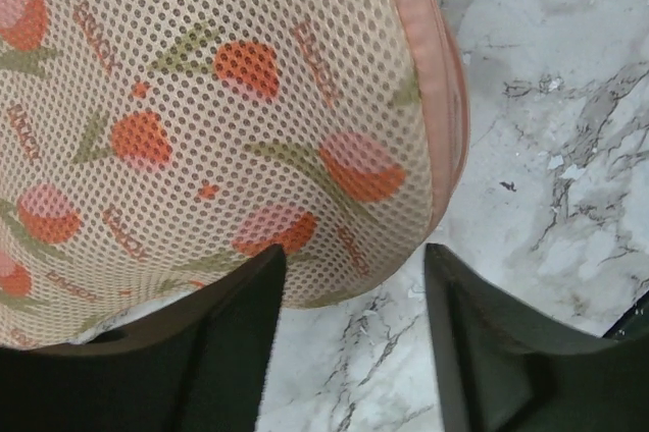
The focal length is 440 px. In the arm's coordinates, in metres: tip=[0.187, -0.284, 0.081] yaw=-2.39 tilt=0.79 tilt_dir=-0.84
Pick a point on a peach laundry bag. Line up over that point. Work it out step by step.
Peach laundry bag: pixel (204, 96)
Going straight down, the gripper lands at: (354, 252)
Offset right in the picture ~ -0.045 m
Offset up in the picture ~ 0.050 m
Picture right, in the arm's axes = (cos(yaw), sin(yaw)) = (cos(-2.39), sin(-2.39)) = (-0.731, -0.683)
Picture up, in the arm's axes = (-sin(yaw), cos(yaw)) = (0.683, -0.731)
Move = offset right * picture right + offset up * picture up = -0.045 * (-0.731, -0.683) + 0.050 * (0.683, -0.731) = (0.067, -0.006) m
New position = tip + move = (0.187, -0.284) + (0.067, -0.006) = (0.254, -0.290) m
Length of the move = sqrt(0.067**2 + (-0.006)**2) = 0.067 m
Already lined up (within 0.02 m)? 0.067 >= 0.02, so no
